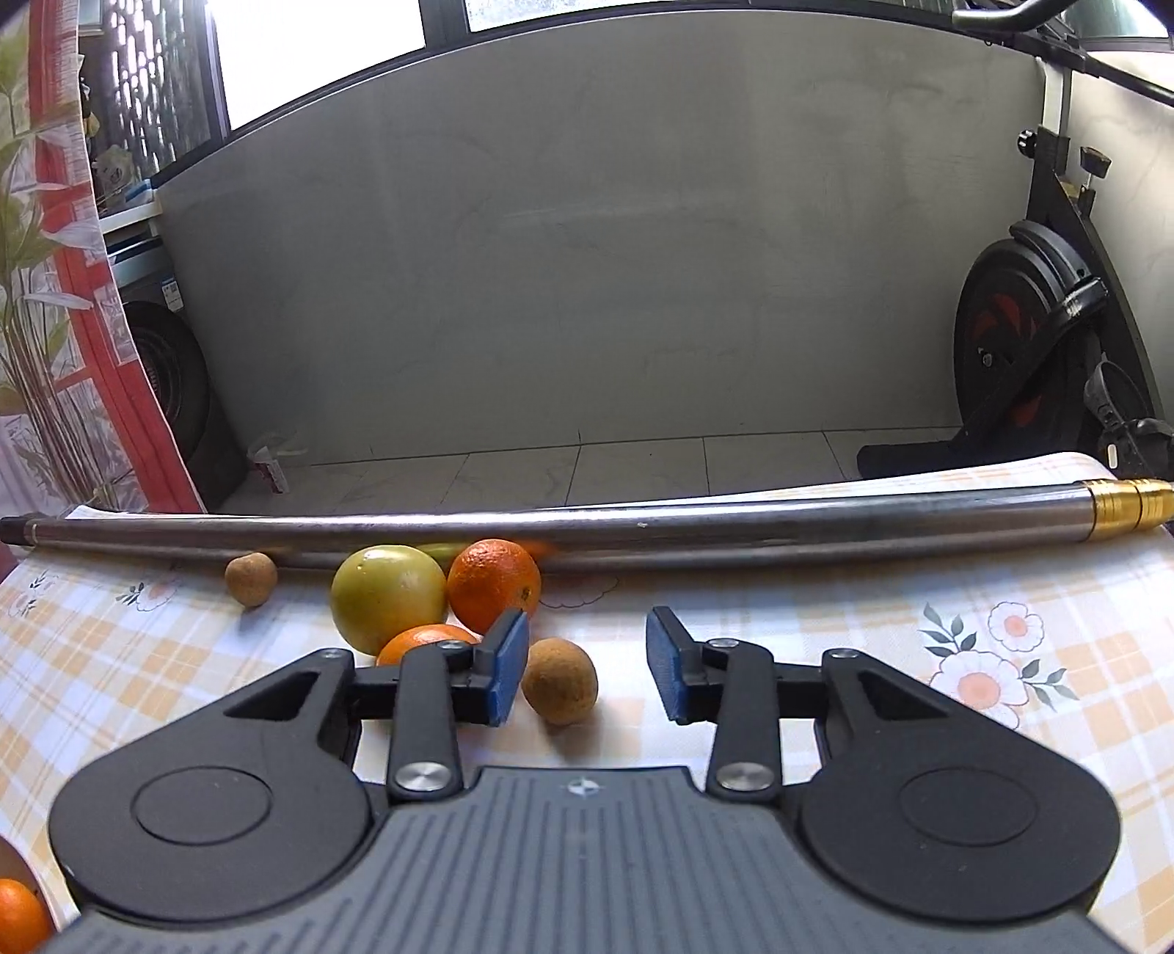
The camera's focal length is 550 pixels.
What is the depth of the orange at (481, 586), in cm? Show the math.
Physical size ≈ 3.5 cm
Opposite edges: (448, 600), (536, 565)
Size in pixels = √((536 - 448)² + (600 - 565)²) = 95 px
Depth = focal length · physical size / size in pixels = 550 · 3.5 / 95 = 20.3 cm
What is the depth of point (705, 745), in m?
0.155
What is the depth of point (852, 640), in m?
0.176
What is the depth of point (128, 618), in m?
0.242
